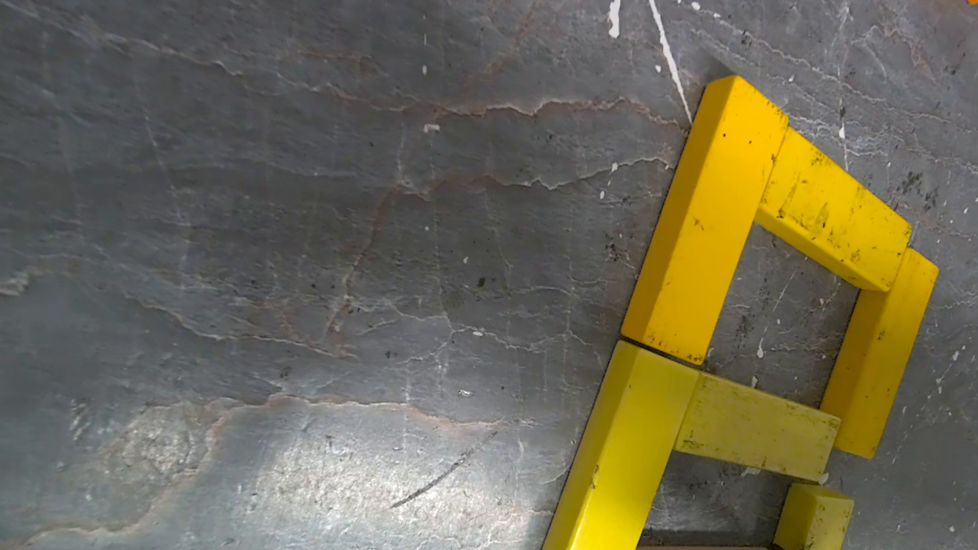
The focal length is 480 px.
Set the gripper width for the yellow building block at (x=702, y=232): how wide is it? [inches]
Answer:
~1.3 inches
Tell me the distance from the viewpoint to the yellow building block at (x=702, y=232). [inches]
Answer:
~6.4 inches
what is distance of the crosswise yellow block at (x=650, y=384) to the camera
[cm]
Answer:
~16.7 centimetres
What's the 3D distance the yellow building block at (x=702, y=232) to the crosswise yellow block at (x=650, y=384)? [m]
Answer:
~0.052 metres
